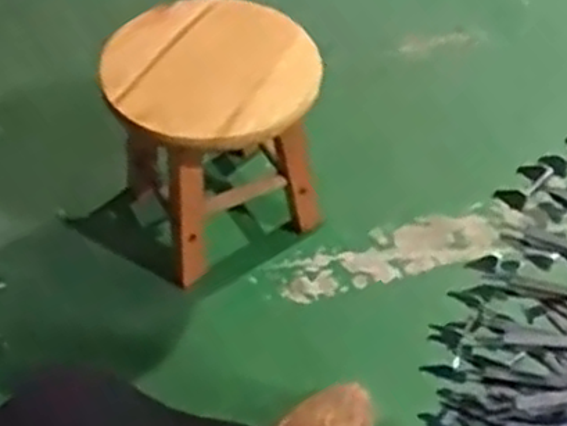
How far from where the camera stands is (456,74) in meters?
1.446

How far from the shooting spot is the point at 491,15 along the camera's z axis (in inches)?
55.50

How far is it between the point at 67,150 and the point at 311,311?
591 mm

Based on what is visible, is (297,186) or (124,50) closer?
(124,50)

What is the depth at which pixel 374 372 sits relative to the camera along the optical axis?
112.7 centimetres

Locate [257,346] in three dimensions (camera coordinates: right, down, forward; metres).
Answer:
(-0.033, 0.165, 1.133)

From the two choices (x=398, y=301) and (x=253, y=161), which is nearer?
(x=398, y=301)

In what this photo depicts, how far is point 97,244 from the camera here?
115.2 centimetres

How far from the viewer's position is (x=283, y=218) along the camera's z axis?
3.864 ft

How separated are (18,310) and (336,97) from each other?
588 mm

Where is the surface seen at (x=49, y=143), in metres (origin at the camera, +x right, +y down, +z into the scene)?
(-0.378, -0.112, 1.484)

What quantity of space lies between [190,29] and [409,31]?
1.476 ft

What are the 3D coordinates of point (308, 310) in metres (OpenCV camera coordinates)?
(0.031, 0.119, 1.121)

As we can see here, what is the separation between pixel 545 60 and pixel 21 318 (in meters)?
0.895

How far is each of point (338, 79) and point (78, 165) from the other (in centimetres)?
46.7

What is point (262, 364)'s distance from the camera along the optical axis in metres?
1.137

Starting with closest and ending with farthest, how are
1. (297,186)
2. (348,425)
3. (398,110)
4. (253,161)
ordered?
1. (348,425)
2. (297,186)
3. (253,161)
4. (398,110)

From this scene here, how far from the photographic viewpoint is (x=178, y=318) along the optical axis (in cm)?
112.9

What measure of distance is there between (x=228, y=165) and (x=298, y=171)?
217mm

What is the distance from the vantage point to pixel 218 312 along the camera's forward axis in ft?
3.703

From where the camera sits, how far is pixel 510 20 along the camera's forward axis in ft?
4.659

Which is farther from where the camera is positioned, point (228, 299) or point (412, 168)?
point (412, 168)

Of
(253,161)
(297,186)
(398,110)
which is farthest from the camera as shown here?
(398,110)
